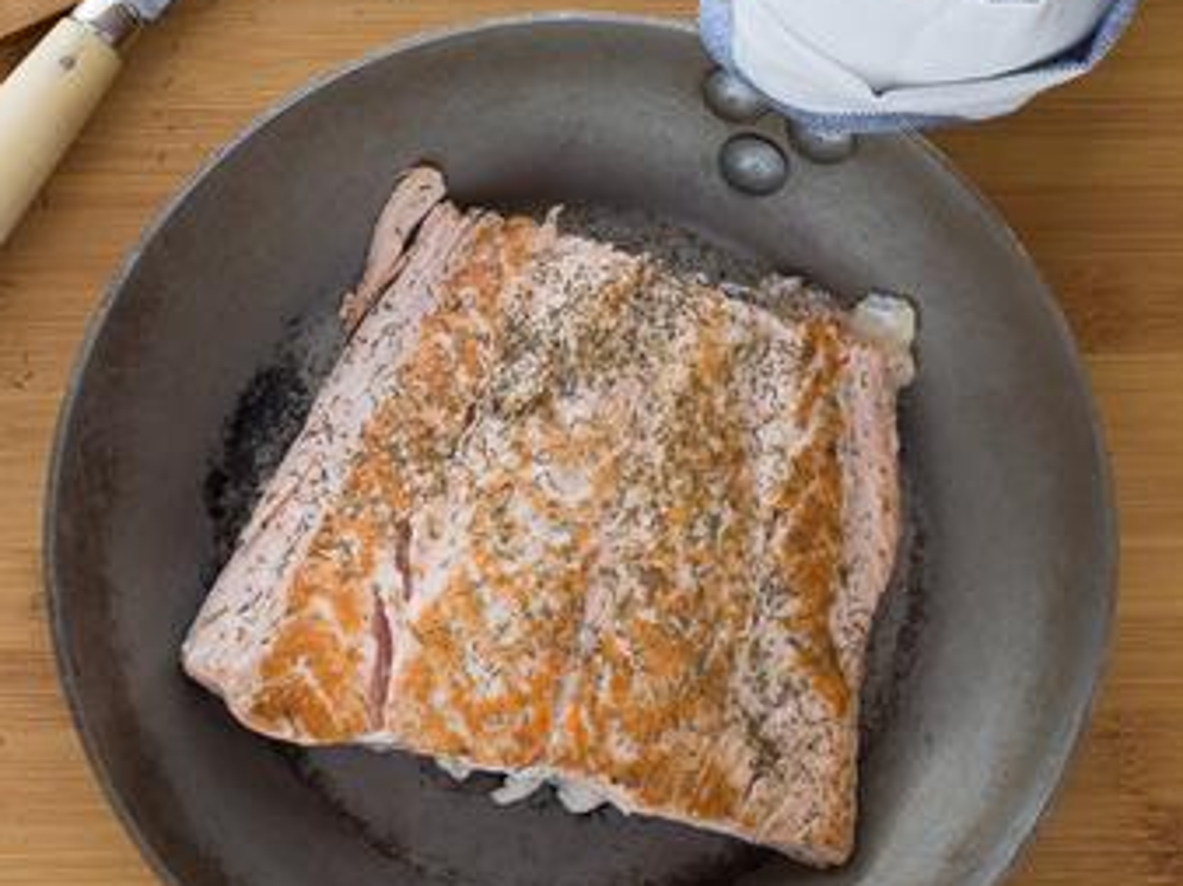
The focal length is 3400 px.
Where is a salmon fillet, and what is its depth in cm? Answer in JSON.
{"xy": [575, 530], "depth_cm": 73.3}
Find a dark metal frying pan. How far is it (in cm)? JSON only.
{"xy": [691, 187], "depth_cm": 78.6}
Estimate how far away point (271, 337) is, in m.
0.771
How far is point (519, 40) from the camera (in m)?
0.759
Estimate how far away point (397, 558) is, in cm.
73.7
